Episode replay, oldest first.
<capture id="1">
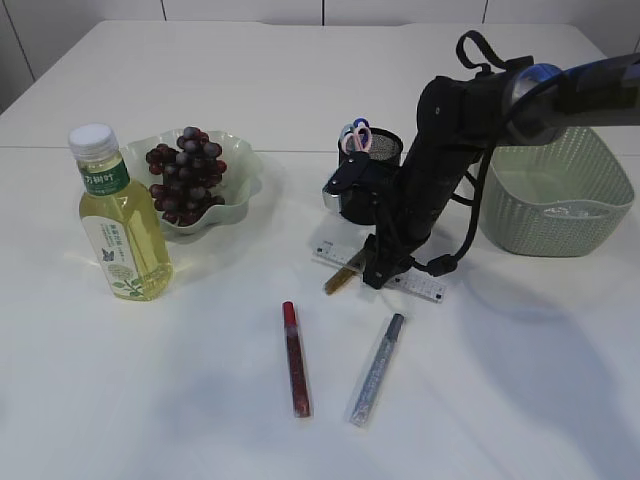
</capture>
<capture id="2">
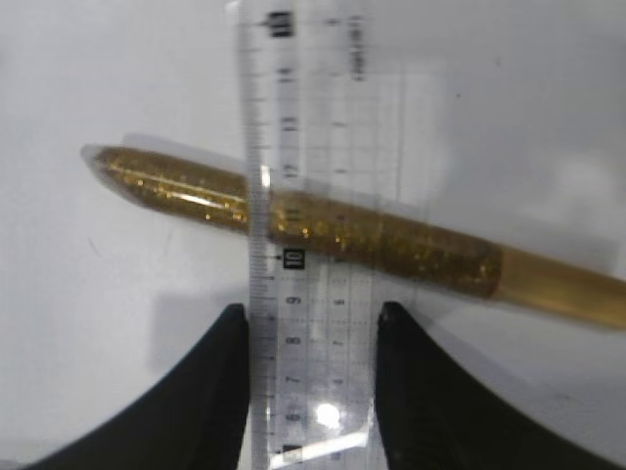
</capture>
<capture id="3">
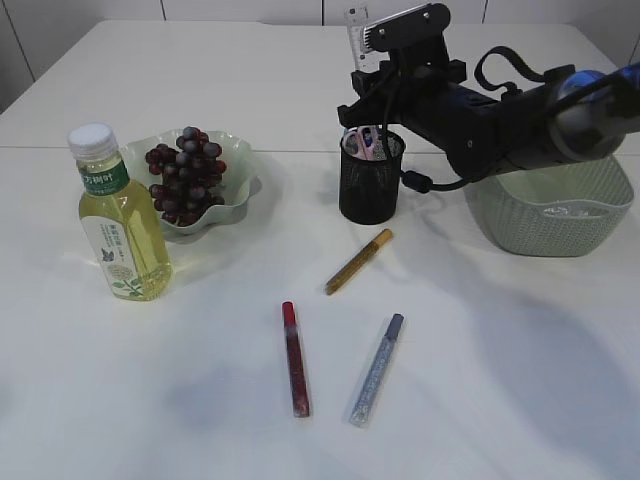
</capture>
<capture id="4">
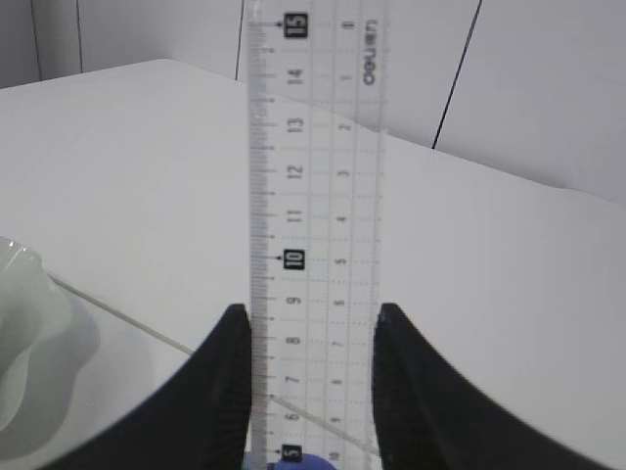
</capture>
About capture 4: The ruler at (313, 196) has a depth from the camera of 11 centimeters.
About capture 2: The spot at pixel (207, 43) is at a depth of 12 centimeters.
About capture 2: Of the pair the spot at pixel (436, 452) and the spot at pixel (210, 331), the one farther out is the spot at pixel (210, 331).
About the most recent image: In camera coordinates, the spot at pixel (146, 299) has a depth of 39 centimeters.
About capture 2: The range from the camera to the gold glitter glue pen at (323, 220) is 11 centimeters.
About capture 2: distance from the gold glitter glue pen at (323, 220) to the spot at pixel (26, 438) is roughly 10 centimeters
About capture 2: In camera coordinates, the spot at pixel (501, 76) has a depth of 11 centimeters.
